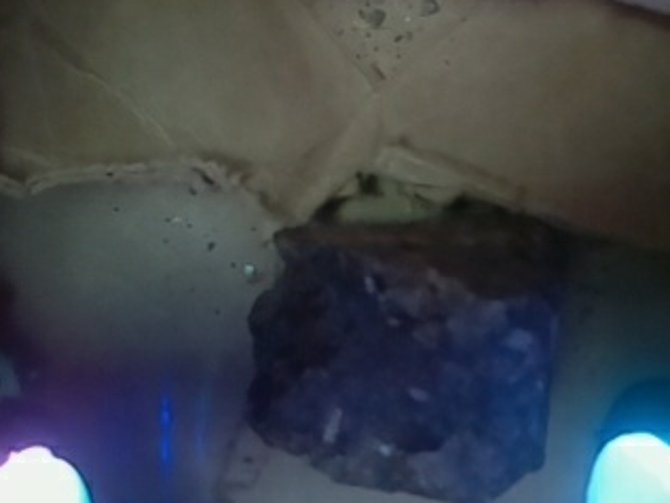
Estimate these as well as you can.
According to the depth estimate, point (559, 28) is 3.8 inches from the camera.
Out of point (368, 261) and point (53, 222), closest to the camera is point (368, 261).
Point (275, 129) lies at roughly 3.7 inches from the camera.
